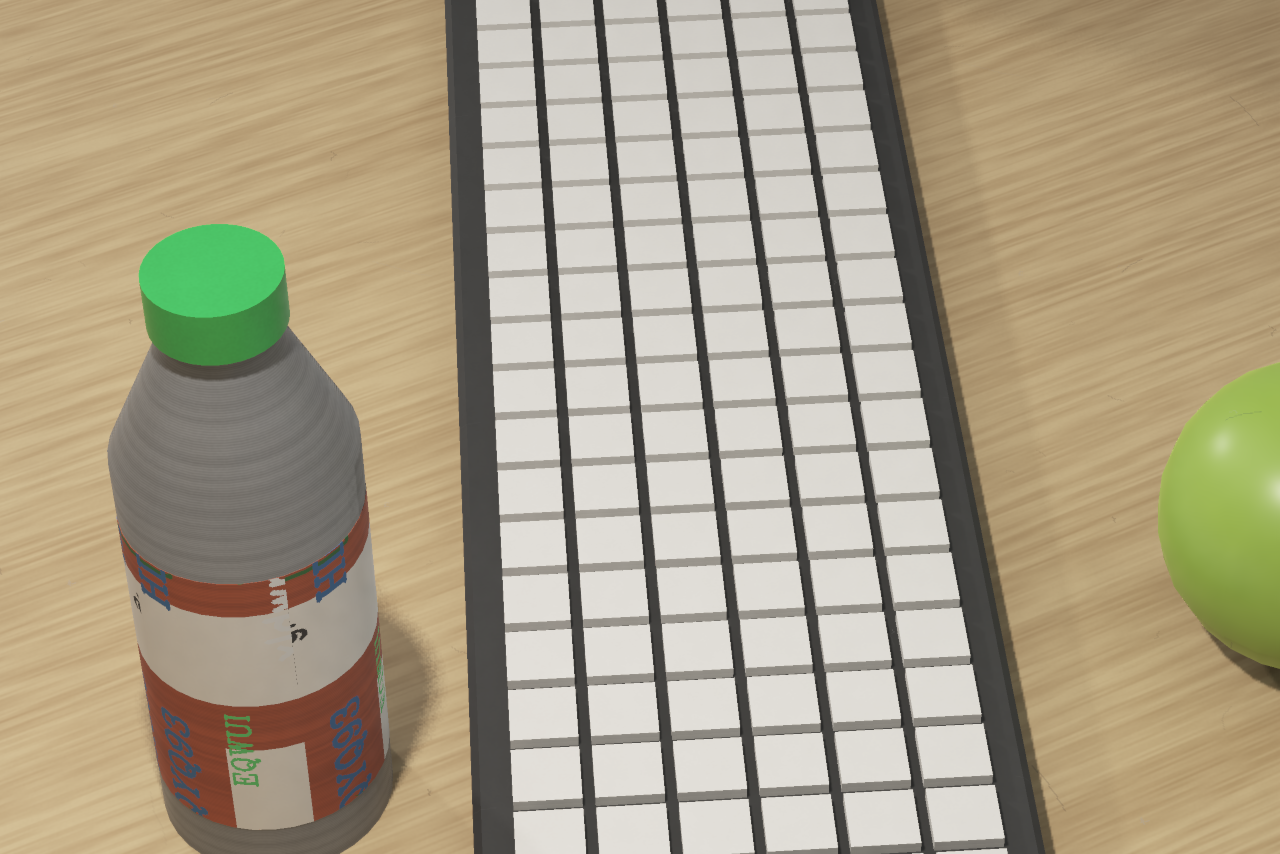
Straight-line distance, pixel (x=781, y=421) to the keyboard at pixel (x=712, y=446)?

2.0cm

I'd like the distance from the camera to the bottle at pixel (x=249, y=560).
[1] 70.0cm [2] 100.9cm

1

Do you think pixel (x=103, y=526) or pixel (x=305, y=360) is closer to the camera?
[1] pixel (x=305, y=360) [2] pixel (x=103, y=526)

1

